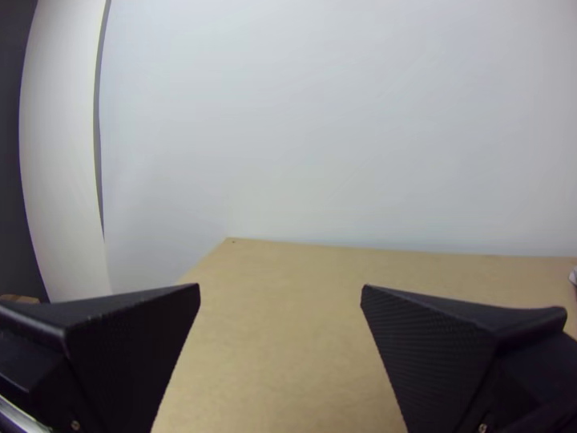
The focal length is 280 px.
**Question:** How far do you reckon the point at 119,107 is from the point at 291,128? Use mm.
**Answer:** ~439 mm

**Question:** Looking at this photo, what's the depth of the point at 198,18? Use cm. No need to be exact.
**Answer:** 49 cm from the camera.

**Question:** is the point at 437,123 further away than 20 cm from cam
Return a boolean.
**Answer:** true

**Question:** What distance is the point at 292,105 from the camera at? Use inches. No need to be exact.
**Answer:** Around 20 in.

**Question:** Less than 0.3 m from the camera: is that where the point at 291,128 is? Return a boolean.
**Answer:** false

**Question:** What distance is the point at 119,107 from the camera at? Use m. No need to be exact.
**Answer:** Roughly 0.56 m.

